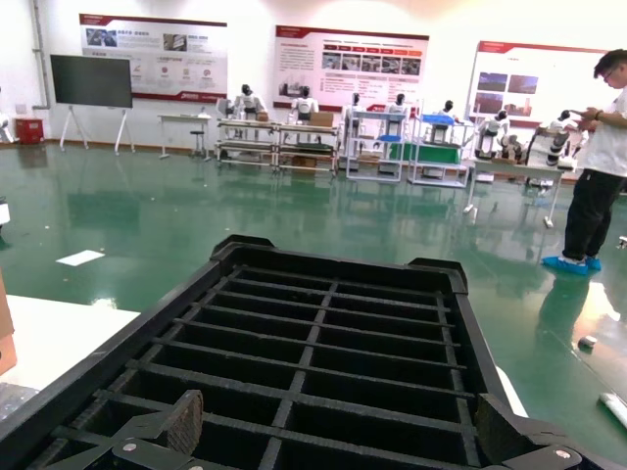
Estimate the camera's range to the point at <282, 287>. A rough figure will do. Approximately 50 centimeters
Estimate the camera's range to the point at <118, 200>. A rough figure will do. Approximately 403 centimeters
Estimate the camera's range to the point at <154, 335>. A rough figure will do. Approximately 38 centimeters
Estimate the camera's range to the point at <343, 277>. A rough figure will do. Approximately 53 centimeters
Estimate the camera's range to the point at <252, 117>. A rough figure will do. Approximately 644 centimeters
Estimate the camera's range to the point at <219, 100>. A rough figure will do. Approximately 667 centimeters
